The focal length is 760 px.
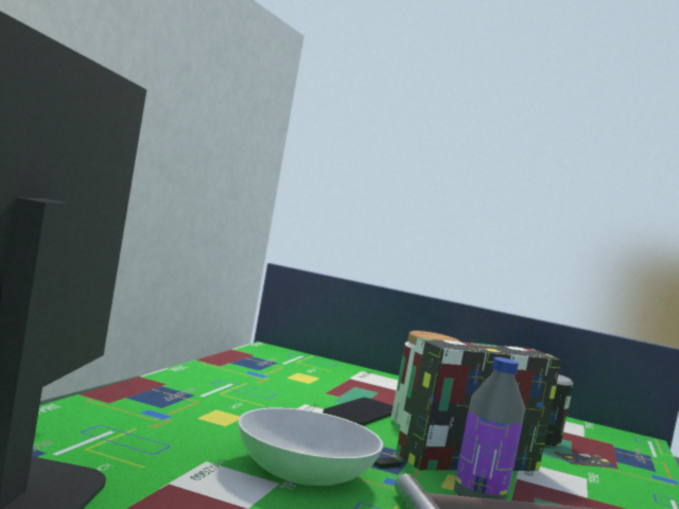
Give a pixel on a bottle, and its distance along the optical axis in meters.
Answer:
(491, 435), 0.907 meters

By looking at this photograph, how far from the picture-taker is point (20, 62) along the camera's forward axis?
23.88 inches

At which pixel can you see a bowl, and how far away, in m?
(309,440), 0.977 m

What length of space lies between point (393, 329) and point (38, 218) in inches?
40.21

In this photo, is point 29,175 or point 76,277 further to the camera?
point 76,277

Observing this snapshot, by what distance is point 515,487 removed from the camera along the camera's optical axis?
3.280 ft

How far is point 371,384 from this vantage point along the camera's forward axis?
4.741 feet

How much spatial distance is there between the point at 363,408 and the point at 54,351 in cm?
56.9

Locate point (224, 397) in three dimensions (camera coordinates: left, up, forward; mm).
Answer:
(177, -220, 1177)

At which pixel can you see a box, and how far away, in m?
(451, 392), 1.003 m

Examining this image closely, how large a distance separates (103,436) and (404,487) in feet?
1.189

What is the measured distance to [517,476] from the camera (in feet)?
3.431

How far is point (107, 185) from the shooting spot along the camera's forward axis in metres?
0.850

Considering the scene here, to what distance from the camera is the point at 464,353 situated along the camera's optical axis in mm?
1003

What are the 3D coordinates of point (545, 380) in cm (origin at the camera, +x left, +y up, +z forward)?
(-29.0, -17.6, 107.2)

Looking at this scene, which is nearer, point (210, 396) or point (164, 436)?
point (164, 436)

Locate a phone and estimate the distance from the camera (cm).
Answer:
[361, 410], 120.9 cm

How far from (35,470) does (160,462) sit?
14.7cm

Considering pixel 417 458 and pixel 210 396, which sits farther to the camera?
pixel 210 396

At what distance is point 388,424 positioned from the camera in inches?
46.81

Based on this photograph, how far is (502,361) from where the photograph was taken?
3.028ft
